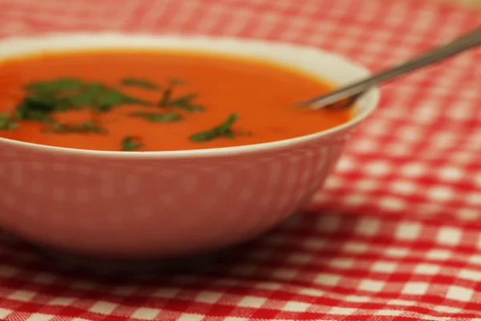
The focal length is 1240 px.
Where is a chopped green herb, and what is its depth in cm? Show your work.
Position in the image: (77, 128)
Edge pixels: (47, 129), (106, 130)
Apparent span = √((106 - 47)² + (130 - 129)²) = 59 px
True span ≈ 2.4 cm
Distance from the camera = focal length · true span / apparent span = 1240 · 2.4 / 59 = 50.4 cm
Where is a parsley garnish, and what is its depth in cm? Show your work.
Position in the image: (217, 131)
Edge pixels: (192, 140), (238, 118)
Apparent span = √((238 - 192)² + (140 - 118)²) = 51 px
True span ≈ 2.1 cm
Distance from the camera = focal length · true span / apparent span = 1240 · 2.1 / 51 = 51.1 cm
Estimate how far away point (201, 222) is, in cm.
50.1
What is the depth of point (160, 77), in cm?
61.3
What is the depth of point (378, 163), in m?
0.680
